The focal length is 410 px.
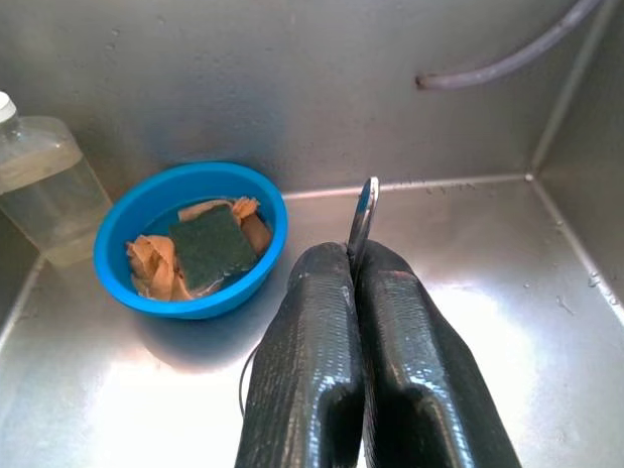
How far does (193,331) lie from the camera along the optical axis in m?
0.344

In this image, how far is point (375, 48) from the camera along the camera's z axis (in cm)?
32.1

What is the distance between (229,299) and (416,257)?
0.184 m

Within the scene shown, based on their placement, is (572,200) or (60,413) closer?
(60,413)

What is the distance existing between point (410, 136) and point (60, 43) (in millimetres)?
303

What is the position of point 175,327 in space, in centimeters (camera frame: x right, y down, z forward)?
(-11.7, 8.0, 34.7)

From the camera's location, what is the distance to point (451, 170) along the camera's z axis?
42.3 centimetres

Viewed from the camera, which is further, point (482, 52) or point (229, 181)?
point (229, 181)

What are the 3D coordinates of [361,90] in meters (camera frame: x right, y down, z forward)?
(0.043, -0.125, 0.347)

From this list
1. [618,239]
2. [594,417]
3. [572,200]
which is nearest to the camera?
[594,417]

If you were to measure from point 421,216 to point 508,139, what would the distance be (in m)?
0.114

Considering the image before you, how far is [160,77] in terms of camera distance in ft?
1.076

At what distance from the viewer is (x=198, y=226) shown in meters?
0.384

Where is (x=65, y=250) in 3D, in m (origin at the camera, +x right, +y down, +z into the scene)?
(-0.235, 0.016, 0.383)

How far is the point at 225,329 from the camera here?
1.129ft

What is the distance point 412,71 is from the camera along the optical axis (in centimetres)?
33.6

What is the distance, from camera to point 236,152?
0.391 m

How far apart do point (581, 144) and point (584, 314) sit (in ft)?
0.488

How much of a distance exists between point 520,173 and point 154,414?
0.418m

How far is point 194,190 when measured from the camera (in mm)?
401

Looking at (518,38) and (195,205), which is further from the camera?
(195,205)

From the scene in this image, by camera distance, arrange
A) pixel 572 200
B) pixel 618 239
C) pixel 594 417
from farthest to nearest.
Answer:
pixel 572 200, pixel 618 239, pixel 594 417

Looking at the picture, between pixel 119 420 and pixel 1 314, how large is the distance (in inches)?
5.78
